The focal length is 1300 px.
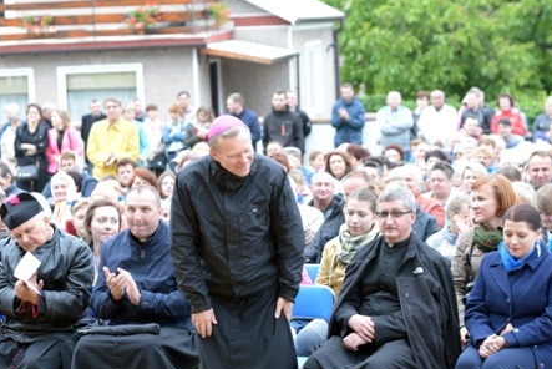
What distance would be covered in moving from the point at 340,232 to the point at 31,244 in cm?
203

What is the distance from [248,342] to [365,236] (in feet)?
4.70

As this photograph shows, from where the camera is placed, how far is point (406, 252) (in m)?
7.56

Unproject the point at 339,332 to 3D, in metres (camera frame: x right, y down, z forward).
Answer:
(0.38, 0.87, 7.72)

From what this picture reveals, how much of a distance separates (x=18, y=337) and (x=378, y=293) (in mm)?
2212

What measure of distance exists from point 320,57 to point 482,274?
19.2 meters

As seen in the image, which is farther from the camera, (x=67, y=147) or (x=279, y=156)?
(x=67, y=147)

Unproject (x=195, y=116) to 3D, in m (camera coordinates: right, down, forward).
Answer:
(-1.13, -0.95, 18.10)

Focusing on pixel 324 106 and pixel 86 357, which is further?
pixel 324 106

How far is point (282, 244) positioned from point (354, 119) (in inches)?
470

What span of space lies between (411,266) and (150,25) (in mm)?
16440

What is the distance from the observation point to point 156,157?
57.0 feet

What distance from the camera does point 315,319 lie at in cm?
827

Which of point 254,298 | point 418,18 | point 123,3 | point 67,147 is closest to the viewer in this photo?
point 254,298

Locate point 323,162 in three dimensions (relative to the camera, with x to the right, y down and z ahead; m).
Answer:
(0.48, -0.22, 13.15)

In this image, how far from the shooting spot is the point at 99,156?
50.2 feet

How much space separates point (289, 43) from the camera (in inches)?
963

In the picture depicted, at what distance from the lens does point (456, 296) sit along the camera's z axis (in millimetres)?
7847

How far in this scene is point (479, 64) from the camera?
28614 millimetres

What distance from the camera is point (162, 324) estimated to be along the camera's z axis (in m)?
7.91

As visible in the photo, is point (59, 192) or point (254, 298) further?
point (59, 192)

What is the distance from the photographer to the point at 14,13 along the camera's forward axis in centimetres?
2420

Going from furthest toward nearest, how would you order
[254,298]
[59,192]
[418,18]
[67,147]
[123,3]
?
[418,18] > [123,3] > [67,147] > [59,192] > [254,298]
